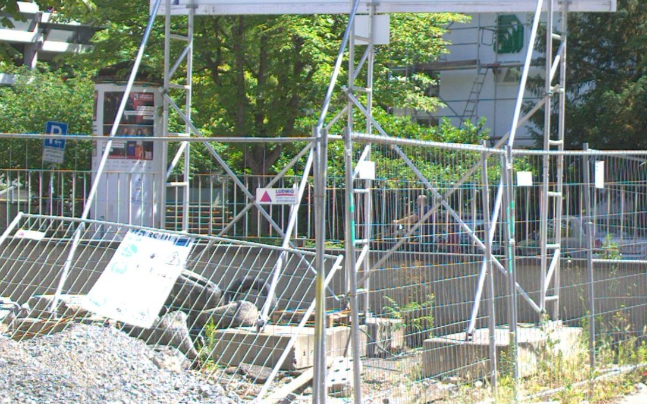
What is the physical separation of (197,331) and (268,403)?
2.07m

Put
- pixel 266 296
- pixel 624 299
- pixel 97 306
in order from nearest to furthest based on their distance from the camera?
pixel 97 306 < pixel 624 299 < pixel 266 296

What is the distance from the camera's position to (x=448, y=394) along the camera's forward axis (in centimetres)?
1574

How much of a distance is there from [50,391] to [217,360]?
4.42 meters

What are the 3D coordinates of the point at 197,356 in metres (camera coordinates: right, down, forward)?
(-1.10, 1.35, 17.90)

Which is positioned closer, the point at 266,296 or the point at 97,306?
the point at 97,306

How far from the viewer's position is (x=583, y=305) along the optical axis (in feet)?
65.7

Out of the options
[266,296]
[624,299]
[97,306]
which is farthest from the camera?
[266,296]

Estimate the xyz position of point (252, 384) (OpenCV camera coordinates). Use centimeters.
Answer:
(-61, 155, 1742)

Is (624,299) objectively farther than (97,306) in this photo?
Yes

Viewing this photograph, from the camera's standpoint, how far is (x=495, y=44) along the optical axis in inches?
2277

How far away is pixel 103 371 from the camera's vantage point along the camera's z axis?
572 inches

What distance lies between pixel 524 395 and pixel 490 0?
22.5ft

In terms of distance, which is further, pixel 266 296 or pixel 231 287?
pixel 266 296

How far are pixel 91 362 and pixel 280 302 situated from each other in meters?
6.89

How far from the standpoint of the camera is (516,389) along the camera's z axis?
1406 cm

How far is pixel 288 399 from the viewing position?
1598cm

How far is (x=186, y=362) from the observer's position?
632 inches

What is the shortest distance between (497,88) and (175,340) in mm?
40296

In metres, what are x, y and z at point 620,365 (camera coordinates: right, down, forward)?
(2.54, 1.39, 17.39)

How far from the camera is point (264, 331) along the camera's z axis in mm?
18375

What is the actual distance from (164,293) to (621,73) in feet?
89.4

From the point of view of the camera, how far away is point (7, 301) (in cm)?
2158
